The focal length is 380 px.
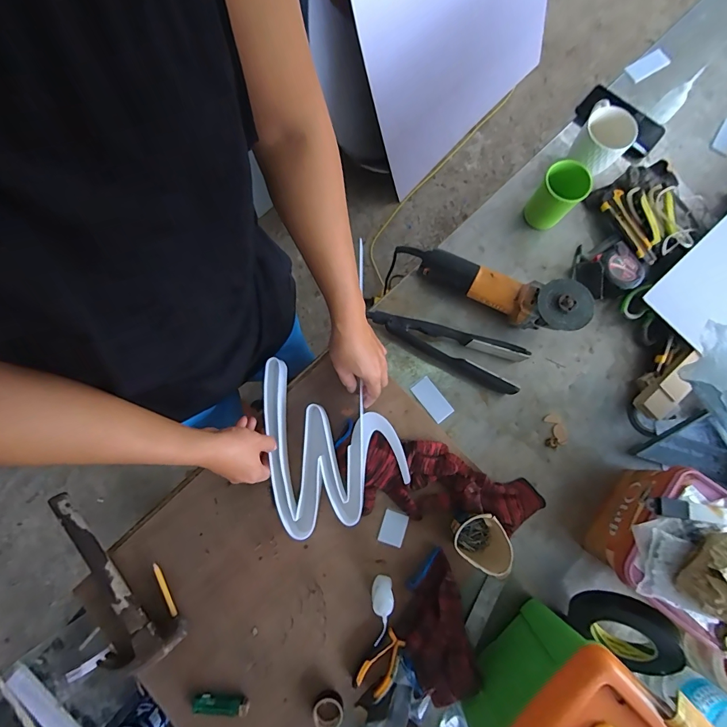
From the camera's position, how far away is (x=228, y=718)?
0.564m

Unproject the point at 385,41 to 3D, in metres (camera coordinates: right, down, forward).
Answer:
(0.071, -1.059, 1.254)

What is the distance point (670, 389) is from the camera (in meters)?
0.628

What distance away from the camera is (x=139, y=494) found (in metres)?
1.372

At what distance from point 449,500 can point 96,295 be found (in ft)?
1.783

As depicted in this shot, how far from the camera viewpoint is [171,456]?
0.444 m

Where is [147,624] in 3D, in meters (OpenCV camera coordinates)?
(-0.320, 0.387, 0.566)

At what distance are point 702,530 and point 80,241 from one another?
76.8 centimetres

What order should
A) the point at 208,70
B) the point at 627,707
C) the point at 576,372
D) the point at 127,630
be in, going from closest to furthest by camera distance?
the point at 208,70
the point at 627,707
the point at 127,630
the point at 576,372

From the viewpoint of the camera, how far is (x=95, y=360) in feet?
1.091

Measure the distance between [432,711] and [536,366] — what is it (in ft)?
1.834

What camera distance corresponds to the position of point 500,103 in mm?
1577

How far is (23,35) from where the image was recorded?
6.61 inches

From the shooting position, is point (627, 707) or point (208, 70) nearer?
point (208, 70)

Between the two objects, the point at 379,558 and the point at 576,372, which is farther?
the point at 576,372

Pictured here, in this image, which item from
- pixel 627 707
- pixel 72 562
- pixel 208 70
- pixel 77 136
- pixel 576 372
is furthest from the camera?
pixel 72 562

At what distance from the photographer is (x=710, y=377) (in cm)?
51.5

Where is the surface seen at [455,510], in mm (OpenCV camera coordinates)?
(146, 234, 608)

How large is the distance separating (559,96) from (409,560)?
184.2 centimetres

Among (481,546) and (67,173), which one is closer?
(67,173)

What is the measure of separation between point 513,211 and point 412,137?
961 millimetres

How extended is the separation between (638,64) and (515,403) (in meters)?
0.764

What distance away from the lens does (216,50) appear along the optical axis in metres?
0.227
